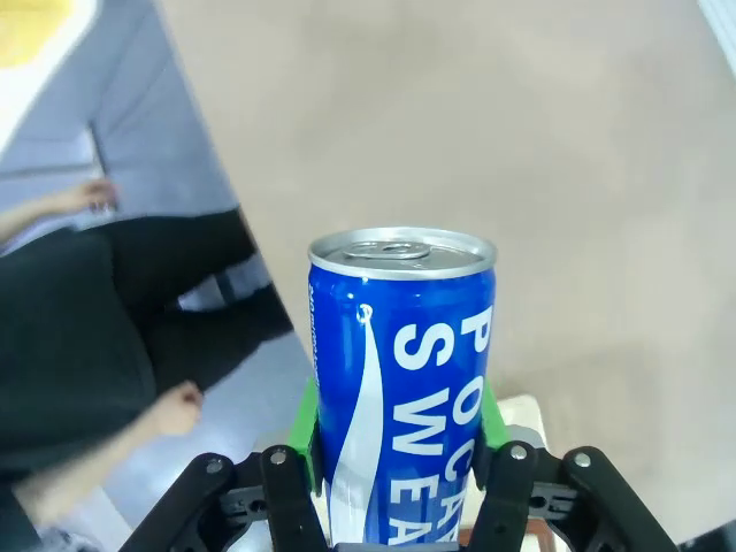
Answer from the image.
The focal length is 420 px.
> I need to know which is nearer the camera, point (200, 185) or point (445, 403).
Point (445, 403)
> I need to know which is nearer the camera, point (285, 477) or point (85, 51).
Point (285, 477)
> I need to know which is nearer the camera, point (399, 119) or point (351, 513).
Point (351, 513)
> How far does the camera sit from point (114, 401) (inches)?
22.8 in
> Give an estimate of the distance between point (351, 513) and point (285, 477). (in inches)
1.3 in
